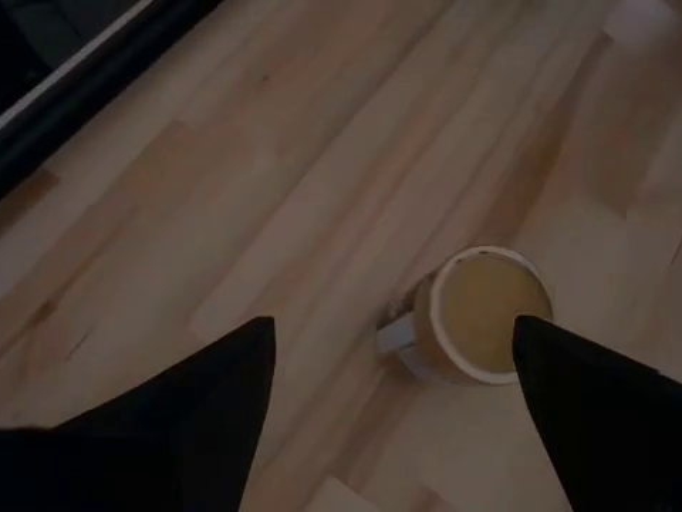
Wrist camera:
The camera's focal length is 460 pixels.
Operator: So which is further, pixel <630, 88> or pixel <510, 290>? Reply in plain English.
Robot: Comparing pixel <510, 290> and pixel <630, 88>, the more distant object is pixel <630, 88>.
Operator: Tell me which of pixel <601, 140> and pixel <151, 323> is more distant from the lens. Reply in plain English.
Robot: Out of pixel <601, 140> and pixel <151, 323>, the one further from the camera is pixel <601, 140>.
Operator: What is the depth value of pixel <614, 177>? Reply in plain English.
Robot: The z-distance from the camera to pixel <614, 177> is 353 mm.
